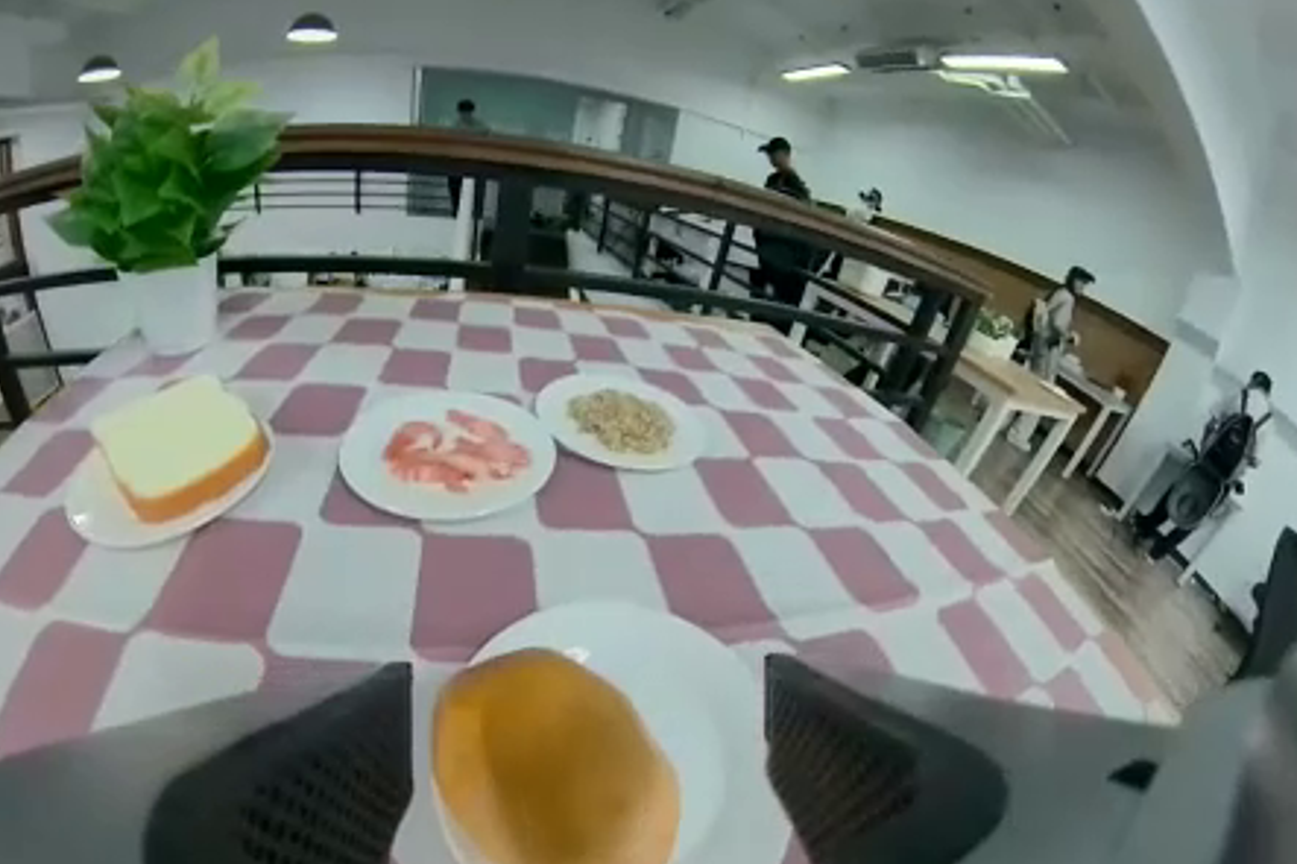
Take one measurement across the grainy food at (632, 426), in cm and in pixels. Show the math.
Real size ≈ 9.6 cm
Edges: (569, 405), (672, 439)
Apparent size = √((672 - 569)² + (439 - 405)²) = 108 px
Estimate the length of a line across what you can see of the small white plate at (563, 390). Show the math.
Real size ≈ 15.3 cm
Edges: (536, 400), (701, 442)
Apparent size = √((701 - 536)² + (442 - 400)²) = 170 px
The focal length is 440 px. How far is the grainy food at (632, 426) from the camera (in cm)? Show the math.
Depth = focal length · real size / apparent size = 440 · 9.6 / 108 = 39.1 cm
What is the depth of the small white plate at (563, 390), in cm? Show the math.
Depth = focal length · real size / apparent size = 440 · 15.3 / 170 = 39.6 cm
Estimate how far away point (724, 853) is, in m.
0.135
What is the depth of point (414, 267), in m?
0.740
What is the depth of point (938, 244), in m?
3.999
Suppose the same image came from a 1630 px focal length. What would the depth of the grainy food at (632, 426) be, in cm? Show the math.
Depth = focal length · real size / apparent size = 1630 · 9.6 / 108 = 144.9 cm
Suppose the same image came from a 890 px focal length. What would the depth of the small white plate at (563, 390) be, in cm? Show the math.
Depth = focal length · real size / apparent size = 890 · 15.3 / 170 = 80.1 cm
